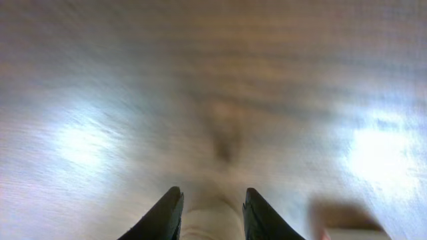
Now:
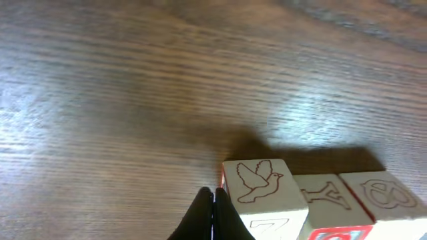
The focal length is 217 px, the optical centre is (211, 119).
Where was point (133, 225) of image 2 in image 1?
out of view
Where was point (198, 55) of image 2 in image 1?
[188, 142]
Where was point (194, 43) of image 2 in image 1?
[184, 135]
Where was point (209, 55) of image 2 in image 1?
[196, 142]
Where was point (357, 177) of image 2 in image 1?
out of view
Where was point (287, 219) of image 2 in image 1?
out of view
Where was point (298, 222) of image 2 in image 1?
out of view
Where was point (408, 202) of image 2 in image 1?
out of view
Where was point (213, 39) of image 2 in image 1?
[197, 132]
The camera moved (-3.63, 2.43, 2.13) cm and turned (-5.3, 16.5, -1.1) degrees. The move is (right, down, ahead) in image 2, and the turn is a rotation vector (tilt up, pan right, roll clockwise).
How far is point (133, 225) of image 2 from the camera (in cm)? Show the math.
In image 1: out of view, so can't triangulate
Depth ≈ 12.5 cm
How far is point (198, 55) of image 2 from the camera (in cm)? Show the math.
In image 1: (188, 142)
Lens distortion: small
Without the rotation = (188, 142) rotated by (5.3, -16.5, 1.1) degrees = (121, 122)
Disparity in x = 121 - 198 = -77 px
Pixels from centre = 121 - 211 = -90 px
Depth = (focal length × move right - pixels from centre × move ahead) / disparity = (217 × (-3.63) - (-90) × 2.13) / (-77) = (-787.71 - (-191.7)) / (-77) = -596.01 / (-77) = 7.7 cm
